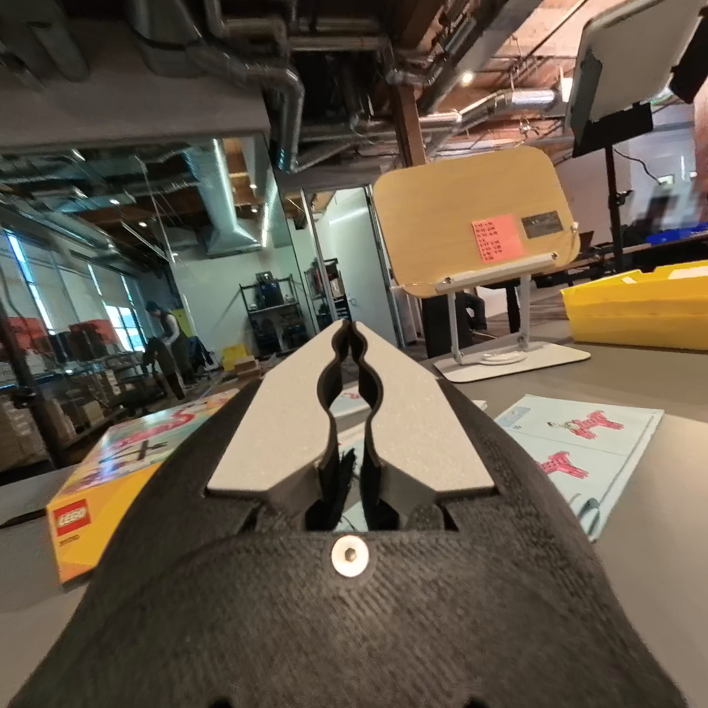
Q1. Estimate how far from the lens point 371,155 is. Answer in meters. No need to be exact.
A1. 4.05

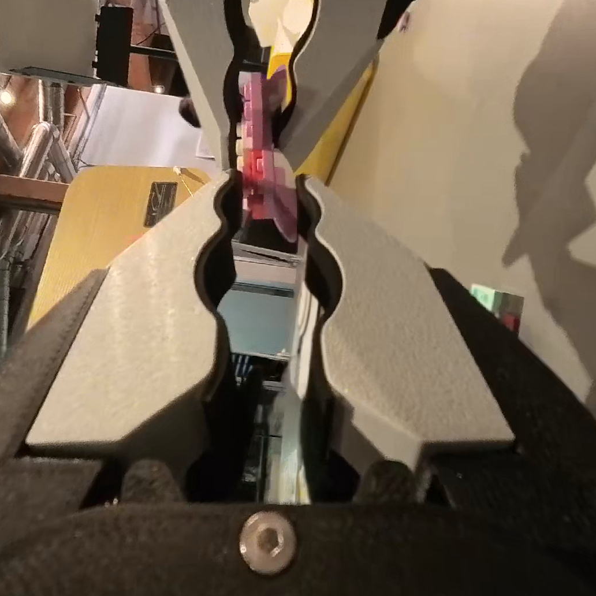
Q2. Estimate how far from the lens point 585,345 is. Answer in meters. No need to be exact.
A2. 0.15

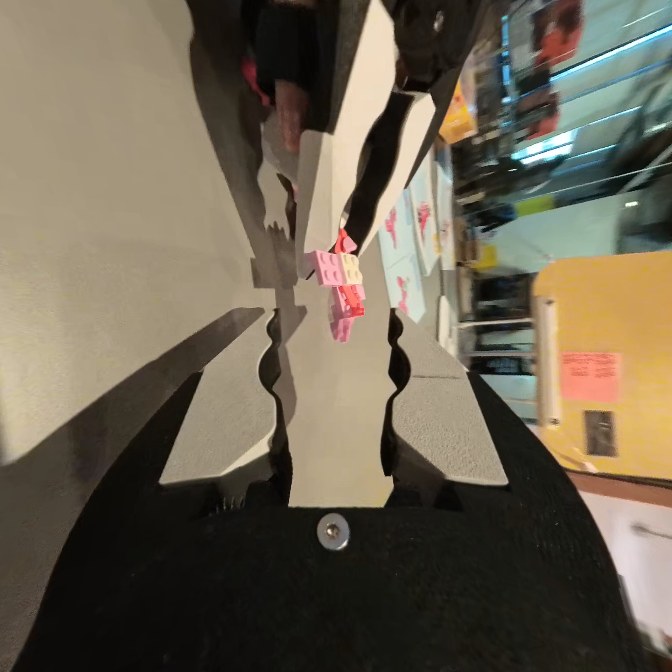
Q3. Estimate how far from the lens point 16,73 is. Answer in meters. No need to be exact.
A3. 0.08

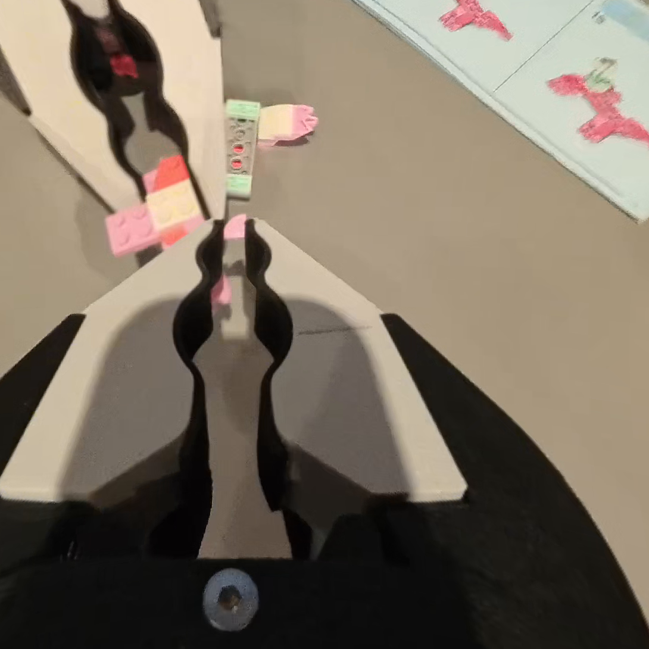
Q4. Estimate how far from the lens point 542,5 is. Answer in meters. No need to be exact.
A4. 0.28

